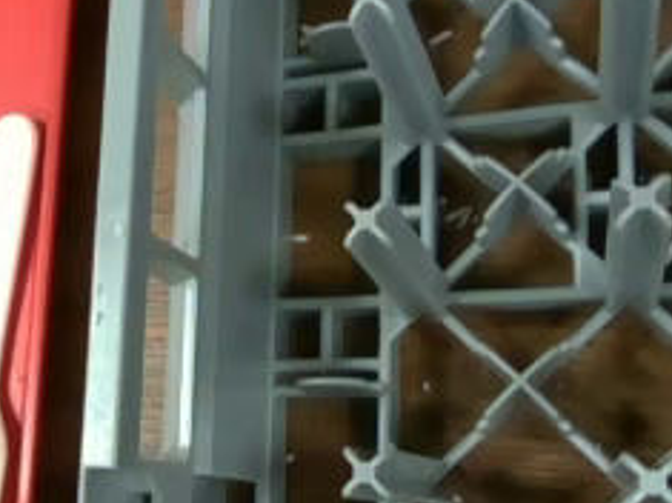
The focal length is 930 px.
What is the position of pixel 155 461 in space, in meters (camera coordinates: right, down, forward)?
(-0.043, 0.050, 0.215)

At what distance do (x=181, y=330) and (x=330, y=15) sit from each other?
5.16 inches

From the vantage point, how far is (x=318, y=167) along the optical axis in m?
0.30

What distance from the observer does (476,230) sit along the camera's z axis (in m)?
0.28

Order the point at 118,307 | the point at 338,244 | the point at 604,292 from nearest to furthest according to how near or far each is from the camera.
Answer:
the point at 118,307 < the point at 604,292 < the point at 338,244

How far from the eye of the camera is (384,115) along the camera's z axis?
29.2 centimetres

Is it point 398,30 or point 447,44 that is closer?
point 398,30

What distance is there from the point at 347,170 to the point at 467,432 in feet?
0.29

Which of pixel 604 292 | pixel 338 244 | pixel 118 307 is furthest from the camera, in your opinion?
pixel 338 244

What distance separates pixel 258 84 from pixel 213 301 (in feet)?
0.25

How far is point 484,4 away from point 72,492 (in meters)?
0.20

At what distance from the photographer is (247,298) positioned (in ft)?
0.88

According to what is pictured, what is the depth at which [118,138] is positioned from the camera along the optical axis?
215mm

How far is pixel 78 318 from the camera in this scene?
1.041 ft

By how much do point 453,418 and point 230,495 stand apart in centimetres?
6.8

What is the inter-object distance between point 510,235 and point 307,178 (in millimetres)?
67

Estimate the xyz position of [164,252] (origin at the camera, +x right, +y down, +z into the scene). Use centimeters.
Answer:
(-4.2, 0.0, 22.6)

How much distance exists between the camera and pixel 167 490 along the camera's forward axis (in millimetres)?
219

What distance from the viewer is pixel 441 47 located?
0.989 ft

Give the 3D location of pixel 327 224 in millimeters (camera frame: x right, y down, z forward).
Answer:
(-4, -8, 299)

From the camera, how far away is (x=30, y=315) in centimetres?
31.5

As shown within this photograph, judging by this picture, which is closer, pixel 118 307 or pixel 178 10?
pixel 118 307
